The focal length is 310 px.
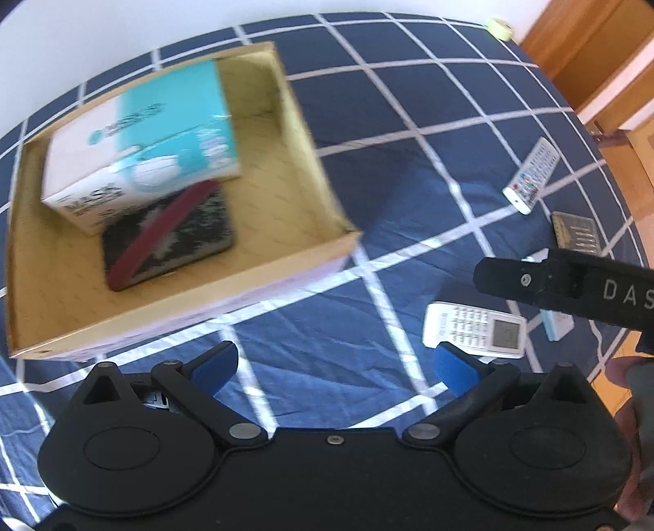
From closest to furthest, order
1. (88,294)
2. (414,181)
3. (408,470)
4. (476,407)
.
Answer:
(408,470) → (476,407) → (88,294) → (414,181)

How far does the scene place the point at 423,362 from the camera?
31.0 cm

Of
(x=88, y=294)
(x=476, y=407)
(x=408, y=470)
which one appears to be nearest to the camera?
(x=408, y=470)

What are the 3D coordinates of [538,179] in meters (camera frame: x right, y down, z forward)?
(0.322, -0.153, 0.383)

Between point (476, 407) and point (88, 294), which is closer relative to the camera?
point (476, 407)

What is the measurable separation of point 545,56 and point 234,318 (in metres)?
1.177

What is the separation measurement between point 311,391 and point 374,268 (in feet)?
0.470

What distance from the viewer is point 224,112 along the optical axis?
21.8 cm

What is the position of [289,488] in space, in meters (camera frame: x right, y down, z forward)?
(-0.008, 0.038, 0.045)

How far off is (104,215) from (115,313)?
4.08 inches

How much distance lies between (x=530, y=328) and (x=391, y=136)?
31.5cm

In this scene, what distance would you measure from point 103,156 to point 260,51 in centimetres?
18.6

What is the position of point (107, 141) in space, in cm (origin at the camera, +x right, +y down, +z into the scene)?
(-20.2, -12.1, 19.9)

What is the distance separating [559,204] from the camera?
40.2 cm

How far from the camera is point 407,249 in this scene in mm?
335

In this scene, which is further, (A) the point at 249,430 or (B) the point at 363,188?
(B) the point at 363,188

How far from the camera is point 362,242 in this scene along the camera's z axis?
32.8cm

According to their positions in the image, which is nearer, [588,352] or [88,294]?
[88,294]

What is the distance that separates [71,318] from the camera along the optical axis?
24.8 centimetres

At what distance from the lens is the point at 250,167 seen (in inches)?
12.42

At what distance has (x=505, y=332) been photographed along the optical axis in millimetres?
301

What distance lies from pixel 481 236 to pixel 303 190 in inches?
8.99

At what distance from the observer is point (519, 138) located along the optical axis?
16.37 inches
